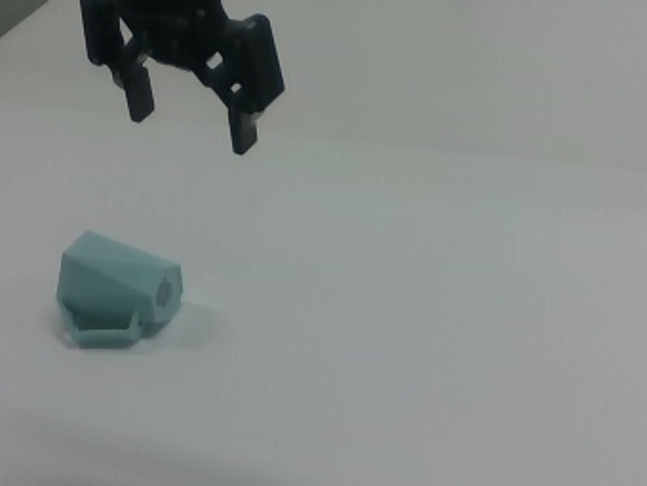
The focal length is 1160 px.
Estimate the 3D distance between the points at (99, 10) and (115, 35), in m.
0.04
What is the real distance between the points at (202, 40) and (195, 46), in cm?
0.8
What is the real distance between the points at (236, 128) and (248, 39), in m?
0.08
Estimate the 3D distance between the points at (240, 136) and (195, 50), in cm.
6.9
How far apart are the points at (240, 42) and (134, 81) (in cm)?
12.3
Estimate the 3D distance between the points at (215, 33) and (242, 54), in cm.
2.4
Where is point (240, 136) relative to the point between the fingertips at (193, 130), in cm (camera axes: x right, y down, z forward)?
3.5, 0.6, -3.8
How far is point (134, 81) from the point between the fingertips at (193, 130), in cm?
5.4
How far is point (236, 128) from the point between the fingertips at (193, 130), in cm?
5.5
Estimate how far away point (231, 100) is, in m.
0.76
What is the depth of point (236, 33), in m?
0.72
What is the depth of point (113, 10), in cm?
78.6
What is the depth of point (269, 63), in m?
0.74
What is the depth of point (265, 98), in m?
0.75
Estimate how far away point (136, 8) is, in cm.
72.1
